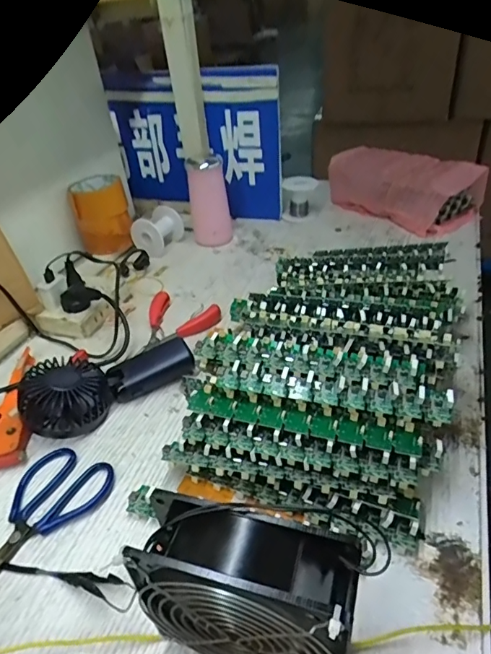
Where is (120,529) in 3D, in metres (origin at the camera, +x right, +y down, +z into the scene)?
(-0.103, 0.167, 0.383)

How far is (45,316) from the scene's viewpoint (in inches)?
23.61

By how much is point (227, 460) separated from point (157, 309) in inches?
10.85

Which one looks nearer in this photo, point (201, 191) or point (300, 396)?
point (300, 396)

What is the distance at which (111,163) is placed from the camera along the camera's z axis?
2.665 ft

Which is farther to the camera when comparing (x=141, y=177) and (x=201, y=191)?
(x=141, y=177)

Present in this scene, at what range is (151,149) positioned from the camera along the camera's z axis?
32.09 inches

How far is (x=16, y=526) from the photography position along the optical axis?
38.4 centimetres

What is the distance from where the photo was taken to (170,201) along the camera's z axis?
33.44 inches

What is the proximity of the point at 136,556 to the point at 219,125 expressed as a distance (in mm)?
675

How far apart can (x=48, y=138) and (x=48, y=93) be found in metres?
0.068

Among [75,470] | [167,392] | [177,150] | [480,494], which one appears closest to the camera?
[480,494]

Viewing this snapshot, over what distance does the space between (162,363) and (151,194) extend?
47.5cm

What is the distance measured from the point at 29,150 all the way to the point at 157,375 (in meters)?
0.523

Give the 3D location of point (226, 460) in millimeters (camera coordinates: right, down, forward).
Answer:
(-16, 113, 393)

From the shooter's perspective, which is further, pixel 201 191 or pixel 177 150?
pixel 177 150

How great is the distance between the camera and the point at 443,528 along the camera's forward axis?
361 mm

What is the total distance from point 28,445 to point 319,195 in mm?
597

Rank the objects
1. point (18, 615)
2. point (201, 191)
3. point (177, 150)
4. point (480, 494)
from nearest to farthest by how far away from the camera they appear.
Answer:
point (18, 615)
point (480, 494)
point (201, 191)
point (177, 150)

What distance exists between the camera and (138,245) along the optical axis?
2.463 feet

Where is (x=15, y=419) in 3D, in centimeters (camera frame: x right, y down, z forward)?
(-23.1, 9.3, 46.8)

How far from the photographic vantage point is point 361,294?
513 millimetres

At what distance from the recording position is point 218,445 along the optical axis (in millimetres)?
397
